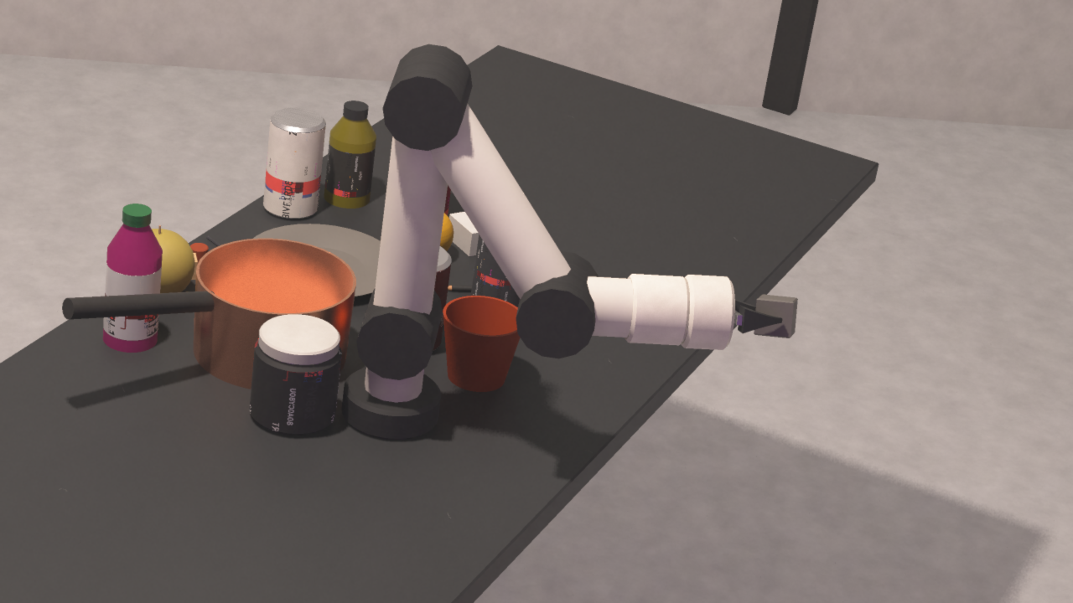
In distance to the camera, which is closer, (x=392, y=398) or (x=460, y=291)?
(x=392, y=398)

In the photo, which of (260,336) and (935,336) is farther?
(935,336)

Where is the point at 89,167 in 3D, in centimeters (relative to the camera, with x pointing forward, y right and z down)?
(486.8, -92.6, -27.8)

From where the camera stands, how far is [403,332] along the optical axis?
2.367 metres

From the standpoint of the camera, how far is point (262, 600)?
2.152m

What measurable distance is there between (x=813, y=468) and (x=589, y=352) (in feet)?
5.337

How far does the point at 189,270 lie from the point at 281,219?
0.250 metres

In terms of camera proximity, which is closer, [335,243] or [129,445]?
[129,445]

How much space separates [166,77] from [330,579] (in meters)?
3.279

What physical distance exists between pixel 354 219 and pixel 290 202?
0.280 ft

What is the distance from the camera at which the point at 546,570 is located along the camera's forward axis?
380.2 centimetres

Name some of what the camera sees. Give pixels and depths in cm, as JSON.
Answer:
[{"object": "cup", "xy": [479, 342], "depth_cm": 248.8}]

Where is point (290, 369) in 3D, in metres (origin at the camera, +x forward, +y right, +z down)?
(2.363, -0.247, 0.069)

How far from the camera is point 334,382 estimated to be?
7.865 ft

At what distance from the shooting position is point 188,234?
4.661 metres

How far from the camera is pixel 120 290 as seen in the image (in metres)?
2.474

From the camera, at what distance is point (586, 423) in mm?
2502
